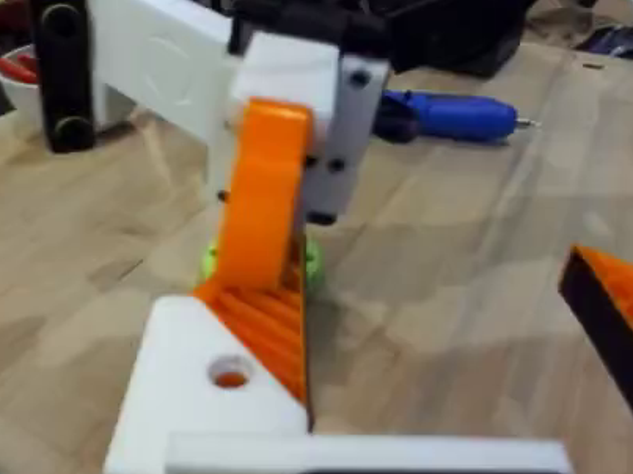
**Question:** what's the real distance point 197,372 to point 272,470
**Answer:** 3.9cm

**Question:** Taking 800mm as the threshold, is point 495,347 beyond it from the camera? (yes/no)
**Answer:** no

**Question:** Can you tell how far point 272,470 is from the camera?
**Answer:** 9.9cm

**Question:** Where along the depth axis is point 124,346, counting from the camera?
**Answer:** 37.6cm

